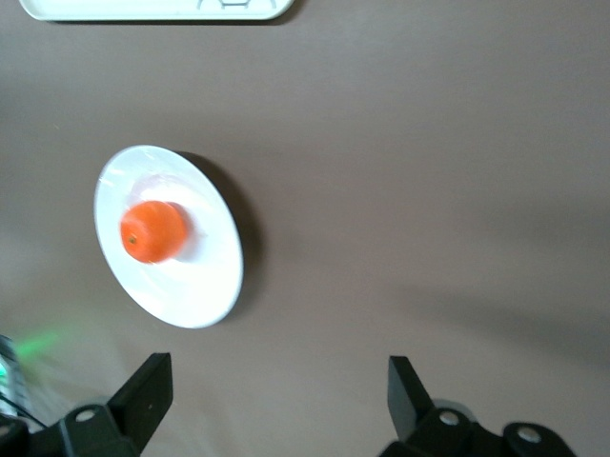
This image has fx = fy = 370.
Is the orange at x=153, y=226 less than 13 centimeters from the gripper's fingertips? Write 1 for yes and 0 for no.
0
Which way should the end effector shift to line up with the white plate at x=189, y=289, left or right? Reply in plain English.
left
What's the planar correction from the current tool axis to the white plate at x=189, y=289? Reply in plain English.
It's 13.8 centimeters left and 5.2 centimeters down in the gripper's frame.
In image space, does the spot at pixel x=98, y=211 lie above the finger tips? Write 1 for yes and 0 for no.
1.
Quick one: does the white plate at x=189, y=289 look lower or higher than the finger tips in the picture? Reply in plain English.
The white plate at x=189, y=289 is higher in the picture.
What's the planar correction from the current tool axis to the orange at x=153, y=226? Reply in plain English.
To line the gripper up with the orange at x=153, y=226 in its own frame, it should move 15.7 centimeters left and 3.6 centimeters up.
